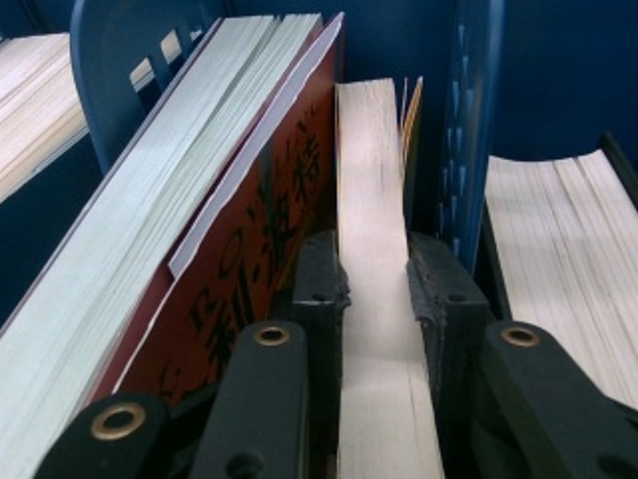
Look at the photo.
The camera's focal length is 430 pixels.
Between the surface at (x=48, y=228) and the surface at (x=12, y=24), the one that comes first in depth is the surface at (x=48, y=228).
In camera coordinates, the surface at (x=565, y=110) has a depth of 16.1 cm.
The nearer to the camera, of the surface at (x=613, y=282) and the surface at (x=144, y=322), is the surface at (x=144, y=322).
